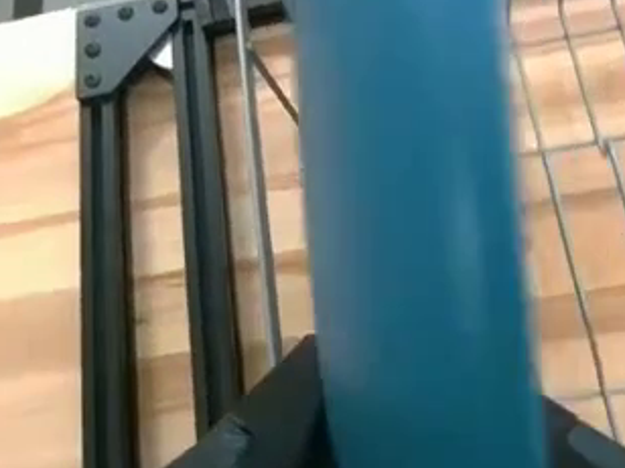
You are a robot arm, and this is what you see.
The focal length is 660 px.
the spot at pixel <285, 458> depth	0.06m
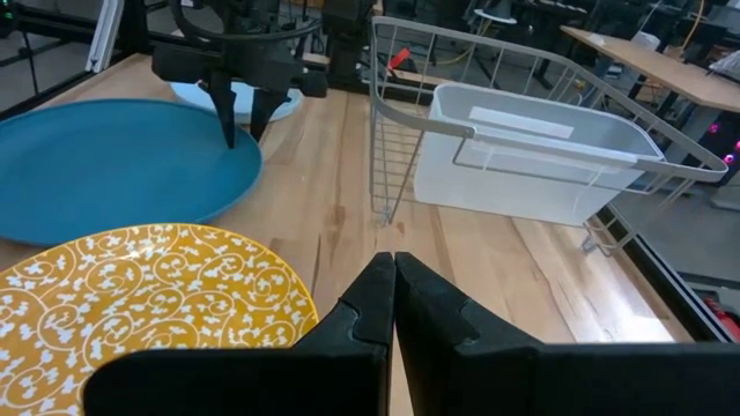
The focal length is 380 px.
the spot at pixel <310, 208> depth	0.39m
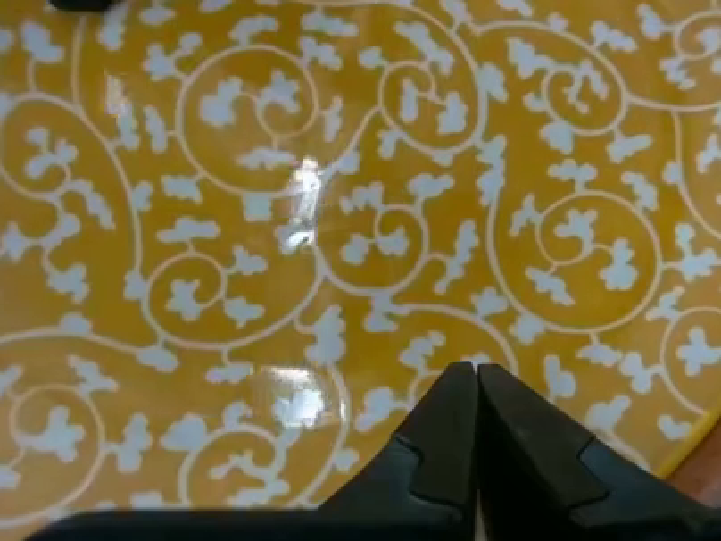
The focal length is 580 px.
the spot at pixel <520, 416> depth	0.08m
